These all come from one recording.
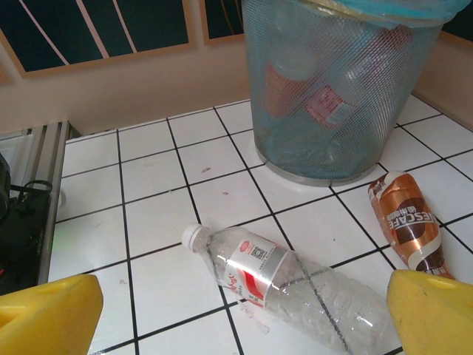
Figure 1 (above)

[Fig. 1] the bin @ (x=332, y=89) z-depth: 0.315m
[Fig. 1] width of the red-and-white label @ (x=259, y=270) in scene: 0.047m
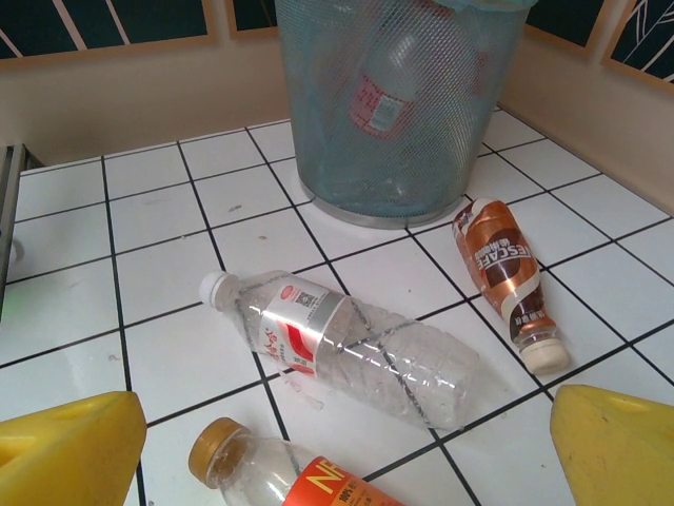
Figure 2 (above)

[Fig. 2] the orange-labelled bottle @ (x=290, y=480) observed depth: 0.241m
